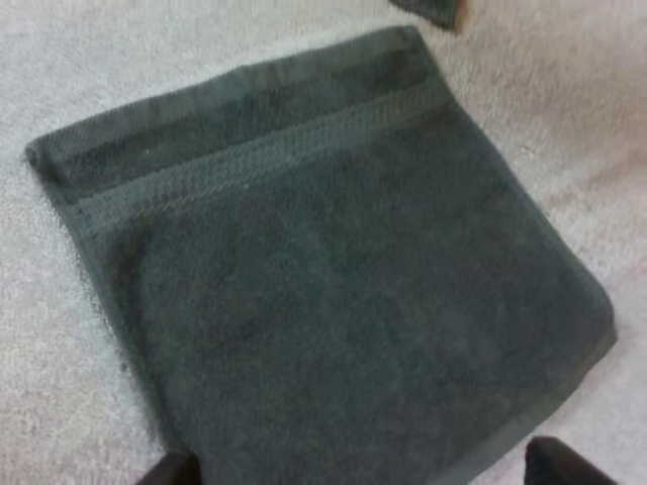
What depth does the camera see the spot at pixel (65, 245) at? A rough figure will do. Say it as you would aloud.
three hundred twenty millimetres

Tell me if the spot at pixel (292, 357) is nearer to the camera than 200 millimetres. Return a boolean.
false

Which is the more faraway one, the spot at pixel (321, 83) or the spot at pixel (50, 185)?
the spot at pixel (321, 83)

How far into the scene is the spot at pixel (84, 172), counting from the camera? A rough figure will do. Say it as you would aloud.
three hundred thirty-five millimetres

